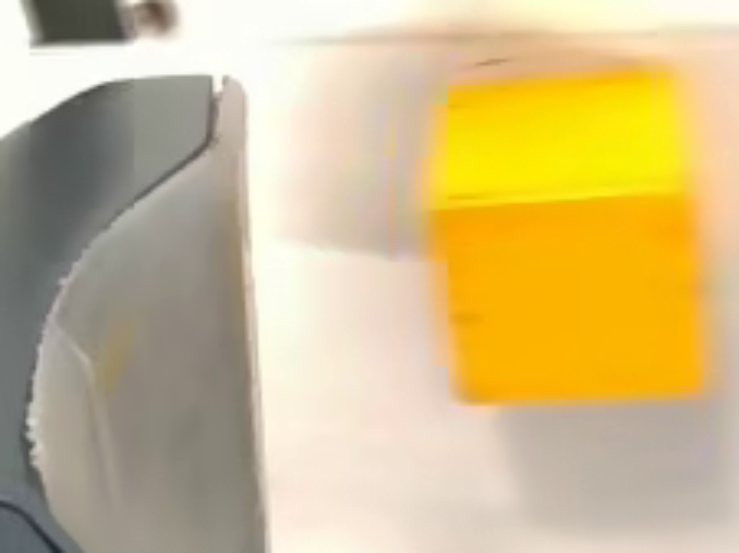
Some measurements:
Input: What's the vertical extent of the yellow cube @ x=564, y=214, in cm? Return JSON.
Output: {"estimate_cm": 4.0}
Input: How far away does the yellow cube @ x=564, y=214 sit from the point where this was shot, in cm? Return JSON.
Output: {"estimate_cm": 19.1}
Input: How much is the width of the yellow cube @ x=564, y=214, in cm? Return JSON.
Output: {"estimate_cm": 3.9}
